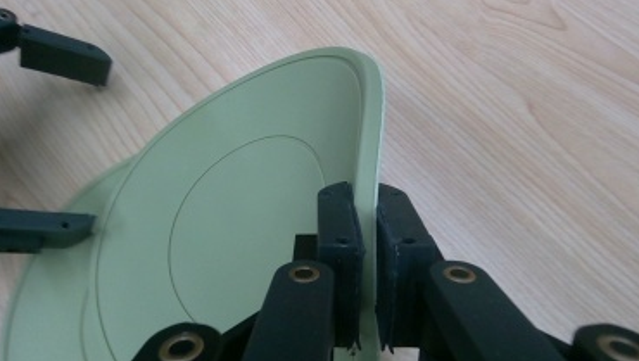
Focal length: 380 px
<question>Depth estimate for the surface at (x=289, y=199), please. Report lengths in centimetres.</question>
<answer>16.1 centimetres, roughly.</answer>
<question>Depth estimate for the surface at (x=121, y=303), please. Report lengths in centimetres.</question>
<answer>16.2 centimetres, roughly.</answer>
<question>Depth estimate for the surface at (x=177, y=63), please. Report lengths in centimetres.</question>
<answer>22.6 centimetres, roughly.</answer>
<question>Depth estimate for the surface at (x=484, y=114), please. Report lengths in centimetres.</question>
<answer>18.6 centimetres, roughly.</answer>
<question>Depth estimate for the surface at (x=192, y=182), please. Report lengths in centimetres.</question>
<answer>17.6 centimetres, roughly.</answer>
